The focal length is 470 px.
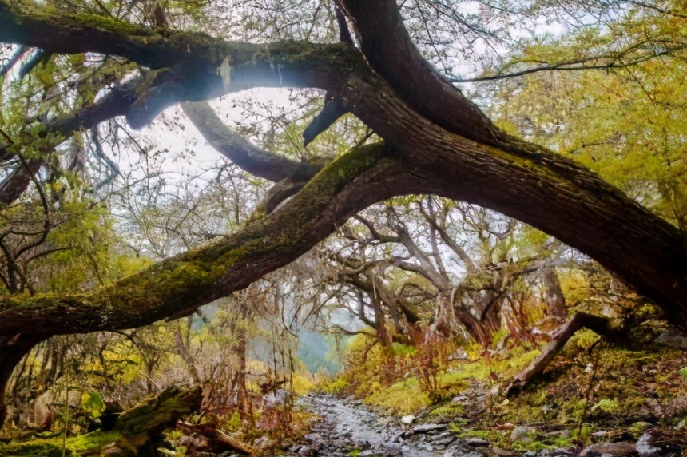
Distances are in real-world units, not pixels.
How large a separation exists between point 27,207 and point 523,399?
19.4 feet

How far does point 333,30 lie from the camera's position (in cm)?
626

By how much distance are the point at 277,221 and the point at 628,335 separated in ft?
15.0

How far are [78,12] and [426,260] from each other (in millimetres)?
9000

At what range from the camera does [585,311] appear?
6565 millimetres

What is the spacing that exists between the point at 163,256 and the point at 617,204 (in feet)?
17.6

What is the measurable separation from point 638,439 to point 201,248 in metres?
3.78

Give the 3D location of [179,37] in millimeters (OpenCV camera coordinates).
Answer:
(-1540, -1784, 4202)

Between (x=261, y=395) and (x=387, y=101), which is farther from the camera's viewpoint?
(x=261, y=395)

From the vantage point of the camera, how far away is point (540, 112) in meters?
9.73

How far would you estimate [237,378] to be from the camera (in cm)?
575

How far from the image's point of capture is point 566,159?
17.7ft

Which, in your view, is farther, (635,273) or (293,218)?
(635,273)

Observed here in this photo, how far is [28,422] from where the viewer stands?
487 cm

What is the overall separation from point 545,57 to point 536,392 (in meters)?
3.94

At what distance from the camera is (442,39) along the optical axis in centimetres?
621

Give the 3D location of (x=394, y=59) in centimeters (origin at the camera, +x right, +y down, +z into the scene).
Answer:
(47, -169, 483)

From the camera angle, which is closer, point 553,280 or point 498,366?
point 498,366

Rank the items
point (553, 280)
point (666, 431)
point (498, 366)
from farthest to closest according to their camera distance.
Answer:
point (553, 280), point (498, 366), point (666, 431)

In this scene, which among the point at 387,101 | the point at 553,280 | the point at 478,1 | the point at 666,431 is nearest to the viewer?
the point at 666,431

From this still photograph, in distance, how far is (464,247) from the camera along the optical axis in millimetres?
12840

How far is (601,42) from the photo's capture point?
540cm

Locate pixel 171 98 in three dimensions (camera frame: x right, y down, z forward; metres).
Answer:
(-1.77, -1.33, 4.62)
